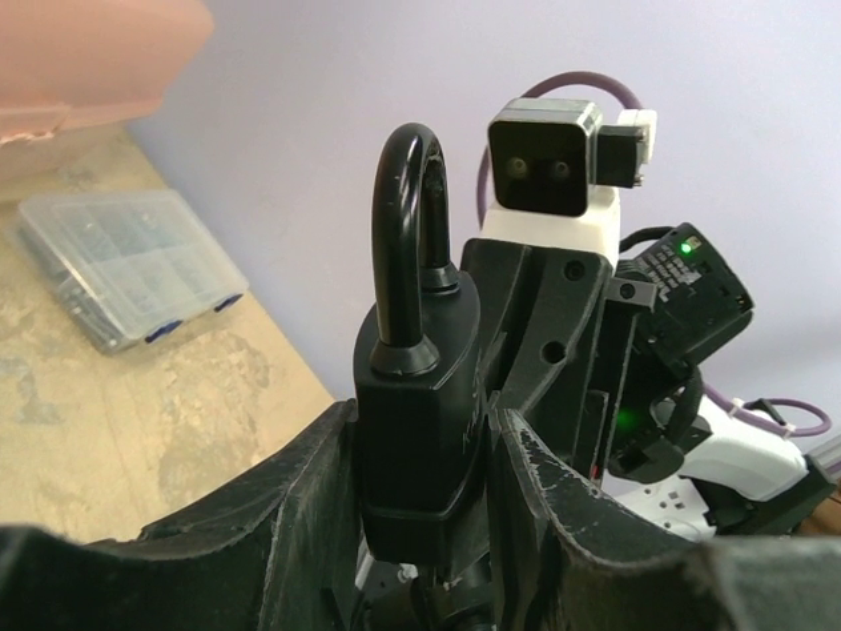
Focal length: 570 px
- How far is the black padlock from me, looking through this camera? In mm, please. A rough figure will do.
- 109 mm
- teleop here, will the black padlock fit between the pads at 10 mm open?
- no
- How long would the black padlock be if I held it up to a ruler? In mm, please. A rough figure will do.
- 93 mm
